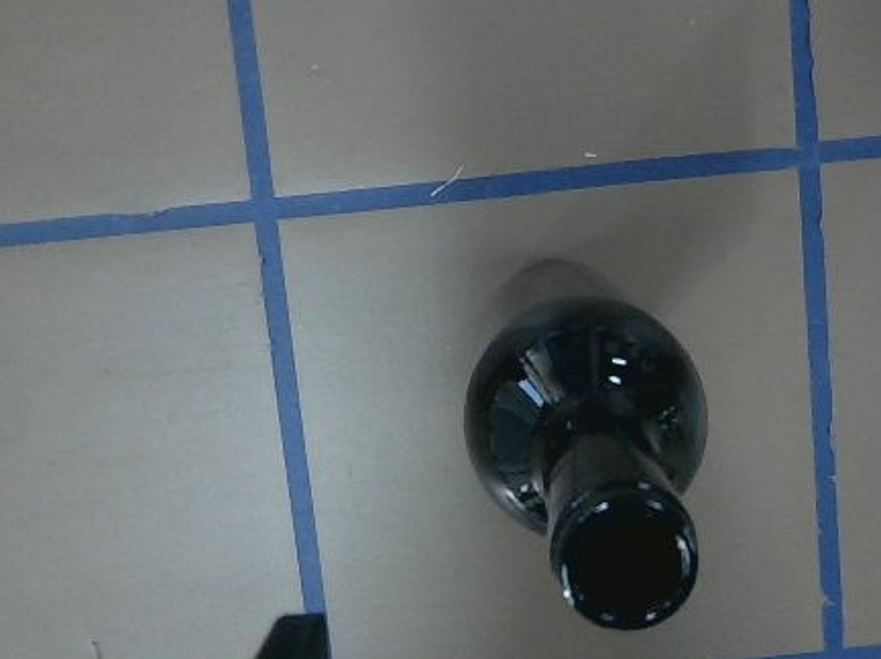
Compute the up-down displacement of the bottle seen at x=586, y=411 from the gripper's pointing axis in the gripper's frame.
18 mm up

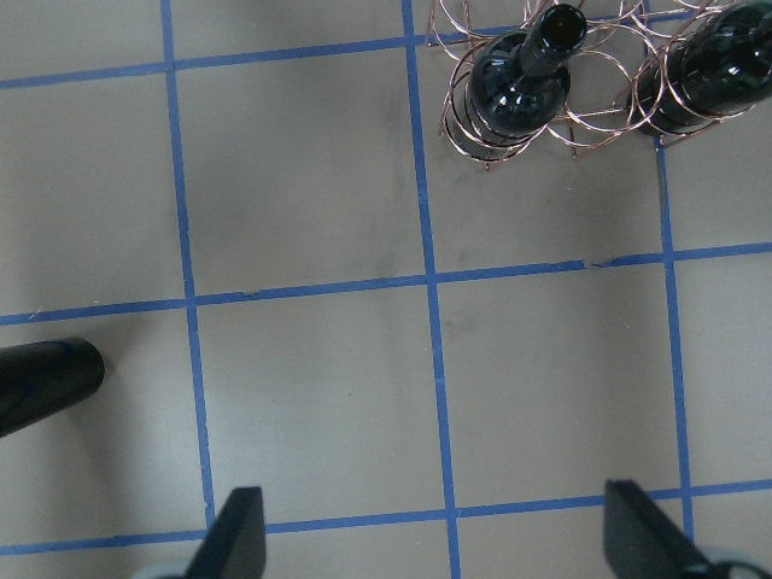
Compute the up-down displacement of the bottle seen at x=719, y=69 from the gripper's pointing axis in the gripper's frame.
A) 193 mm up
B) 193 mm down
A) 193 mm up

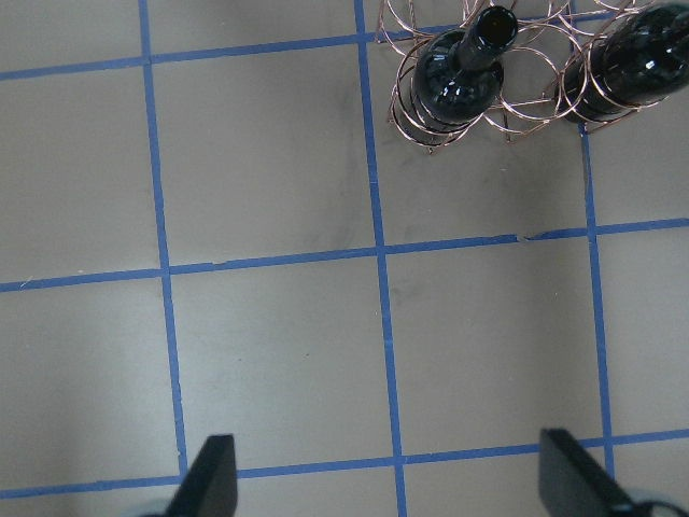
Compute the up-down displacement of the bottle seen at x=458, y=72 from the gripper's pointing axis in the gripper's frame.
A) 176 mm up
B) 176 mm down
A) 176 mm up

